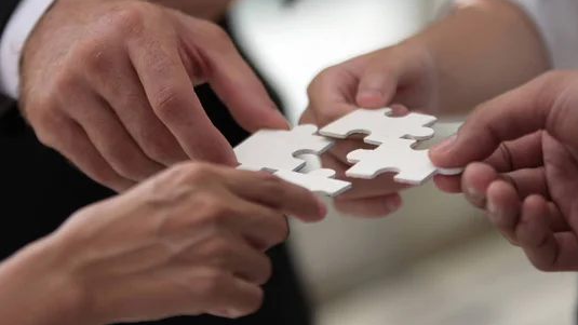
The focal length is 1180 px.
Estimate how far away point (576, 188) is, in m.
0.600
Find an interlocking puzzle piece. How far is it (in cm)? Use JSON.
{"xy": [381, 125], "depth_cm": 61.4}
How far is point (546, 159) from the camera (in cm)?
60.7
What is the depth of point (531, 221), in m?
0.563
